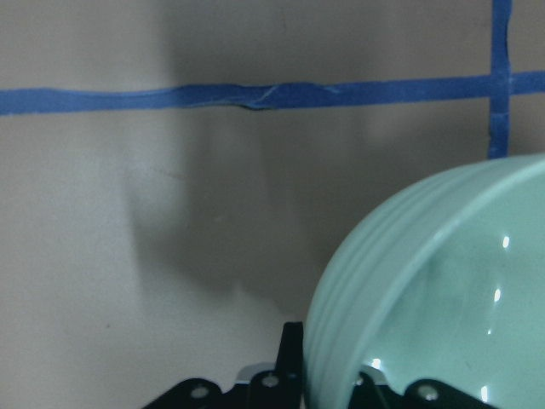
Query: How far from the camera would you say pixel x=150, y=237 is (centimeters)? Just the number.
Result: 17.2
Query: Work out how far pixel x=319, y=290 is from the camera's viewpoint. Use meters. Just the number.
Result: 0.139
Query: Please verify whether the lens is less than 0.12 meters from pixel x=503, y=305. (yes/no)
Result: no
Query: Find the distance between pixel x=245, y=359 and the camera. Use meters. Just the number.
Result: 0.188
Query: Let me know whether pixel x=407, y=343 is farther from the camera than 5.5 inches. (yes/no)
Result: yes
